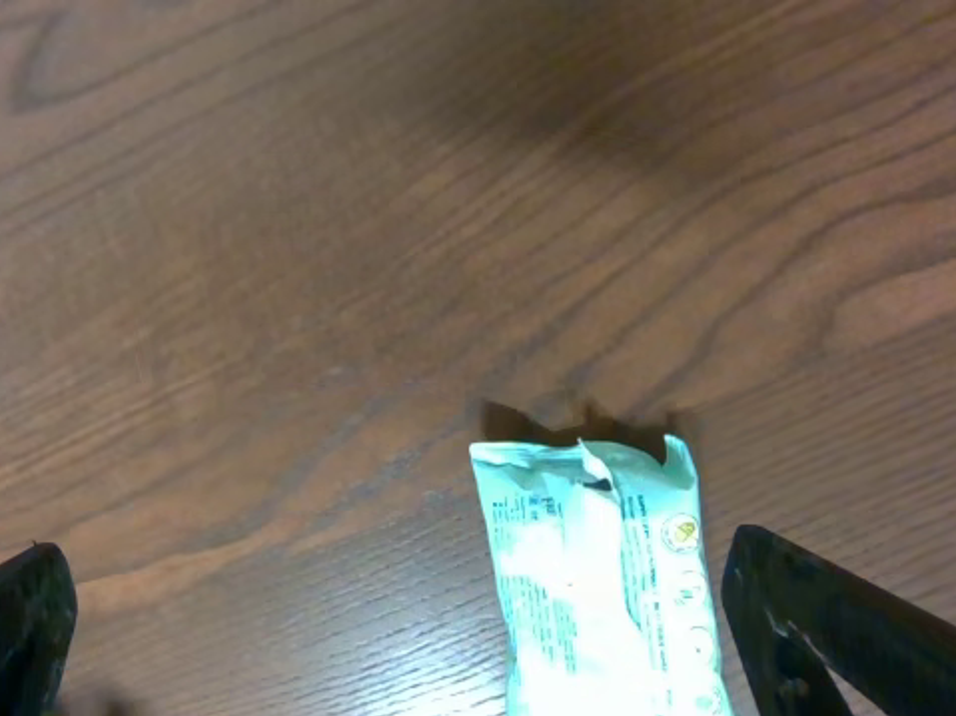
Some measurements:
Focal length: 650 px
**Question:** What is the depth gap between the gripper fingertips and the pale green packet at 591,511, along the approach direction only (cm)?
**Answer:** About 10.5 cm along the axis.

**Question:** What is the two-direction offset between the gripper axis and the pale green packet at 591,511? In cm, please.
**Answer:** Move the gripper 7.0 cm right and 6.7 cm down.

